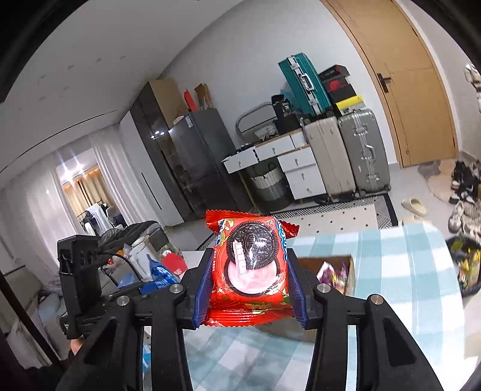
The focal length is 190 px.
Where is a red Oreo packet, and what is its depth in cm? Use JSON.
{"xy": [249, 294], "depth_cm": 9.0}
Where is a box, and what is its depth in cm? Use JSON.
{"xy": [338, 71], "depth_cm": 129.8}
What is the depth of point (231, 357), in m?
0.341
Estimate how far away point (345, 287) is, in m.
0.296
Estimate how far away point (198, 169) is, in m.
2.554
